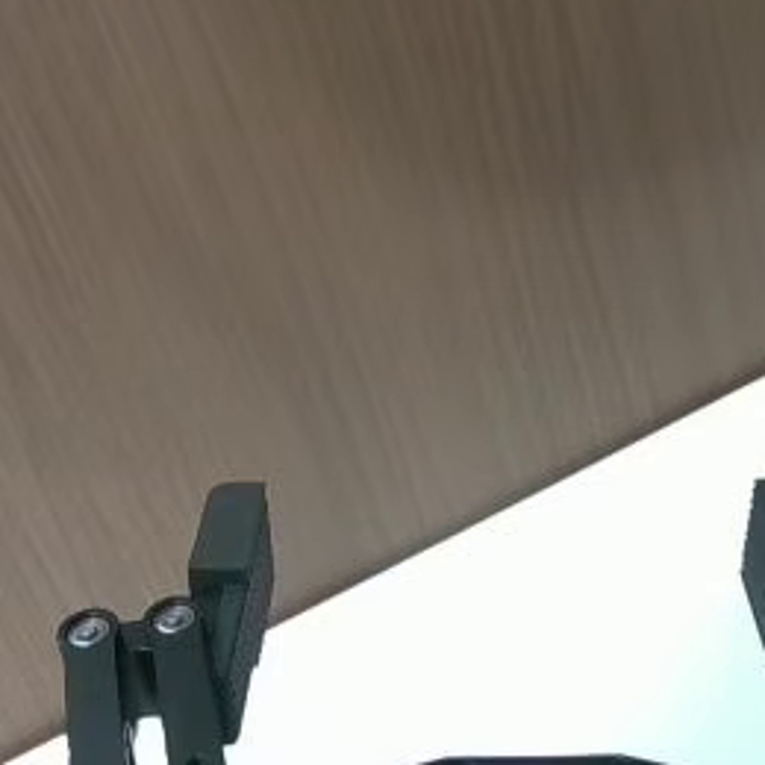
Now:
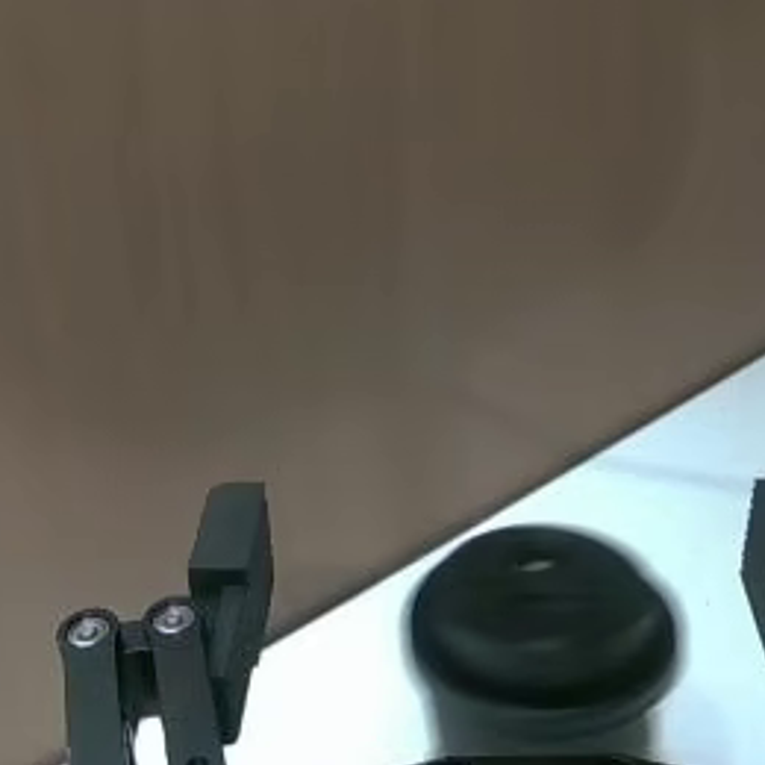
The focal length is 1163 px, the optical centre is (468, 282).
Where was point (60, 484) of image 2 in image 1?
[439, 219]
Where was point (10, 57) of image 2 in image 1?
out of view
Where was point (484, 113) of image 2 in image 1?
out of view
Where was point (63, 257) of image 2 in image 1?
out of view
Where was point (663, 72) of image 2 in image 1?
out of view
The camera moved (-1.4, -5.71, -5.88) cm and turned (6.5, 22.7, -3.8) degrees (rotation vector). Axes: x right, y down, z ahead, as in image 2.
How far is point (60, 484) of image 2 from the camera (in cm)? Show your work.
In image 1: (439, 219)
Lens distortion: small
Without the rotation = (439, 219) rotated by (-6.5, -22.7, 3.8) degrees = (-53, 335)
Parallax in y = 335 - 484 = -149 px
Pixels from centre = 335 - 282 = 53 px
Depth = (focal length × move down - pixels from centre × move ahead) / parallax = (1163 × (-5.71) - 53 × (-5.88)) / (-149) = (-6640.73 - (-311.64)) / (-149) = -6329.09 / (-149) = 42.5 cm
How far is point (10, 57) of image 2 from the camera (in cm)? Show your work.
In image 1: out of view, so can't triangulate
Depth ≈ 37.3 cm
